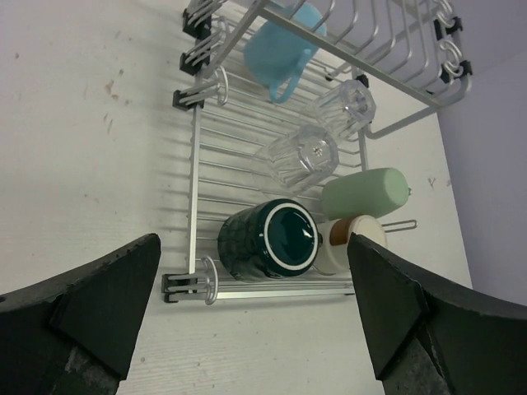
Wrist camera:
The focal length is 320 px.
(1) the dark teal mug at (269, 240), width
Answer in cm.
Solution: 8
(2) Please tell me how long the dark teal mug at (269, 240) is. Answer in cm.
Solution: 11
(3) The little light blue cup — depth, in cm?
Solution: 43
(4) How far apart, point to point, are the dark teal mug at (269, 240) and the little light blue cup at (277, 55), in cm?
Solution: 26
